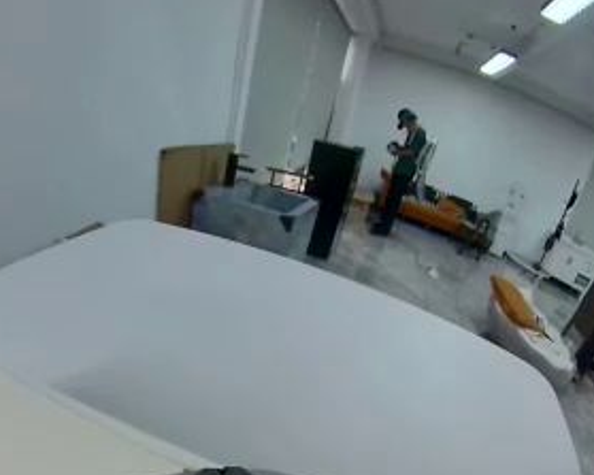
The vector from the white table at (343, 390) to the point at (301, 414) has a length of 4.6 cm.
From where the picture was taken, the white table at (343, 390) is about 22.9 cm away.
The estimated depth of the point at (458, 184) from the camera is 547.0 cm.
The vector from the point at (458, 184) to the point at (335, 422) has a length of 600.8 cm.
